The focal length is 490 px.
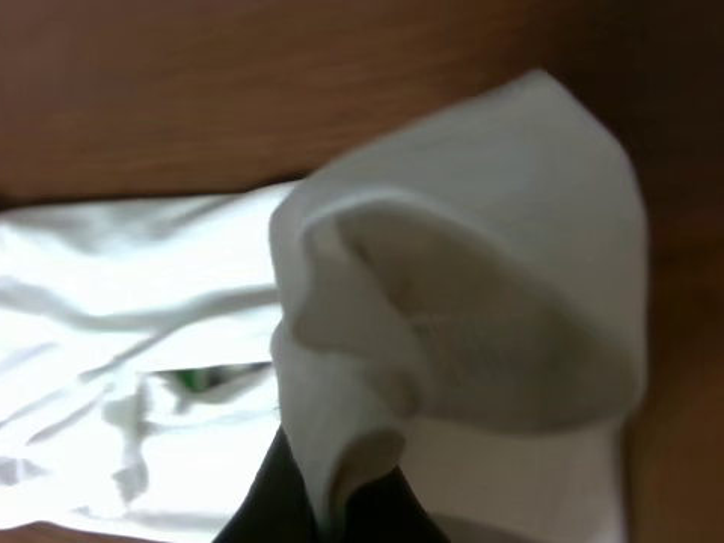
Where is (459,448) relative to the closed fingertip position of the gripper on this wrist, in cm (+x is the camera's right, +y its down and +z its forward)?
(5.2, 4.8, 13.7)

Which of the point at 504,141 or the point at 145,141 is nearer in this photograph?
the point at 504,141

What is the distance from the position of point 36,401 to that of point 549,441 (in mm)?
307

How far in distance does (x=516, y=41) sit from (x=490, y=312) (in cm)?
12.4

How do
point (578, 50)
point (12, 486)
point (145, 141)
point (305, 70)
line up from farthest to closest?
point (12, 486) → point (145, 141) → point (305, 70) → point (578, 50)

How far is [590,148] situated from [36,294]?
32.8cm

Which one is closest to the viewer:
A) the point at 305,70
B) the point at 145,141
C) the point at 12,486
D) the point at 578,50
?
the point at 578,50

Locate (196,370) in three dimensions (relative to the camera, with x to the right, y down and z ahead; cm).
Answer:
(-9.5, 5.6, 27.3)

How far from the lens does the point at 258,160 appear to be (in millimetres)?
259

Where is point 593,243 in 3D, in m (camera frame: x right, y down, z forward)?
(0.101, -0.012, 0.222)

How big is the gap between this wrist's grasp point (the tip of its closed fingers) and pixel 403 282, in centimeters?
13.6

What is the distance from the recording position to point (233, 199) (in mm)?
264

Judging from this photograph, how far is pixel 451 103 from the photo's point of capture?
0.767ft

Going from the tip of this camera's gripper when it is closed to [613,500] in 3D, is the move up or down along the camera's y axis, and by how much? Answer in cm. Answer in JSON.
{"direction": "down", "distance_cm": 6.7}

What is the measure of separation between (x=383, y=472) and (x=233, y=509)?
0.241 m

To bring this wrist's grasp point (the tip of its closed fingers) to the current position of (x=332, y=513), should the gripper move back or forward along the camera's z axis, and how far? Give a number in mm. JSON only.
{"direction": "back", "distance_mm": 30}

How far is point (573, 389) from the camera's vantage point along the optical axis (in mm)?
227

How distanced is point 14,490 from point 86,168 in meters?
0.223

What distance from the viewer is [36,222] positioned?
29.9 cm

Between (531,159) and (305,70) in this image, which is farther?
(305,70)

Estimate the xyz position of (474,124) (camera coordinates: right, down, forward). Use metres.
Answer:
(0.052, -0.068, 0.231)

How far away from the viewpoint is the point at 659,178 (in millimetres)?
214

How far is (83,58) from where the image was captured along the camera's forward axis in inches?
11.22

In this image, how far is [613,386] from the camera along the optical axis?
223mm

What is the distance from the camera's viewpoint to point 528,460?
23.2cm

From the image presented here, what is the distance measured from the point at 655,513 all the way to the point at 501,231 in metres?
0.138

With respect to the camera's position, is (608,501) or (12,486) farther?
(12,486)
